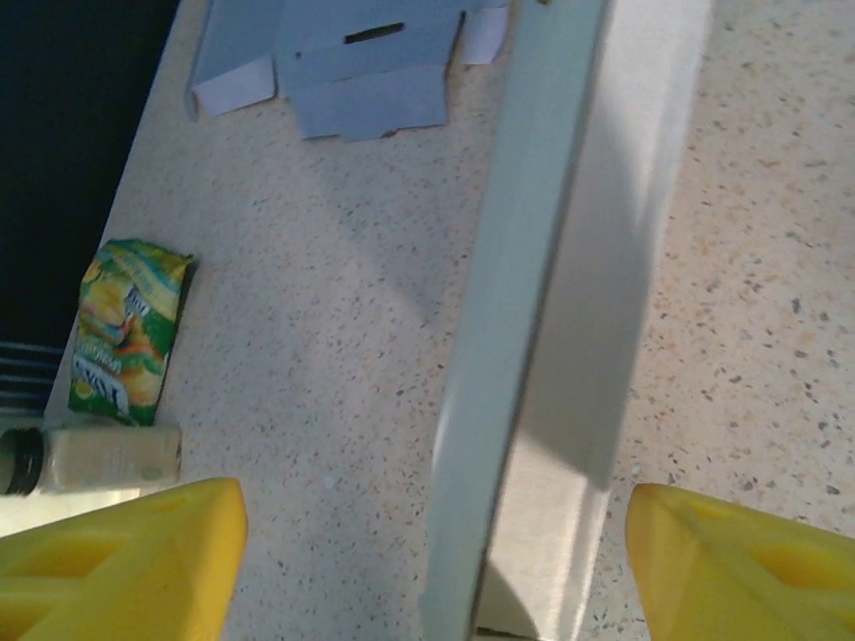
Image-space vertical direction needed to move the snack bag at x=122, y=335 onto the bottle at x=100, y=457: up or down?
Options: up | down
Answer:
down
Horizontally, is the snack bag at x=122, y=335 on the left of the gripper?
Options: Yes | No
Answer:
Yes
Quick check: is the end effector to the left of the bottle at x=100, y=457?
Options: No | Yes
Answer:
No
